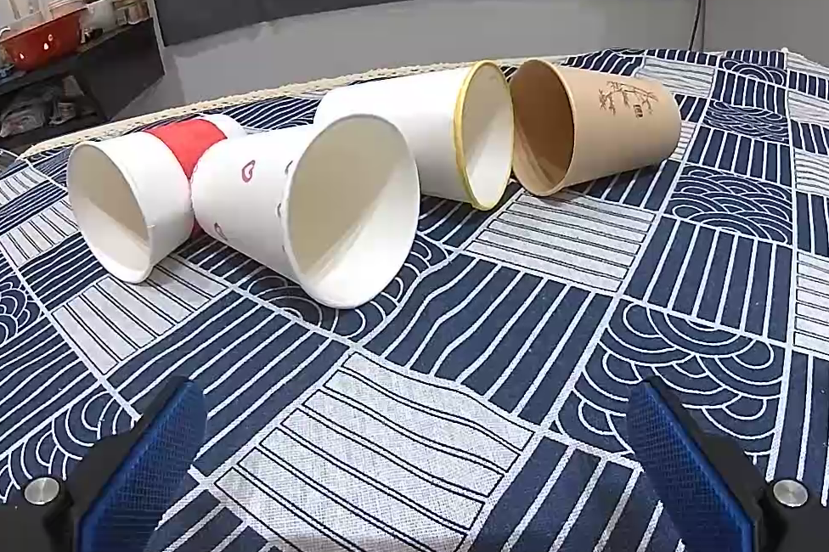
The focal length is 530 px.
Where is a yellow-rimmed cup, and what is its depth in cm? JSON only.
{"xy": [455, 116], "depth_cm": 21.7}
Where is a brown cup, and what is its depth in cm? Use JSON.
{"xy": [583, 124], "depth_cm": 23.2}
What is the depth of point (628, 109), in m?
0.24
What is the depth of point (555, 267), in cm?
21.8
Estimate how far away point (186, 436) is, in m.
0.10
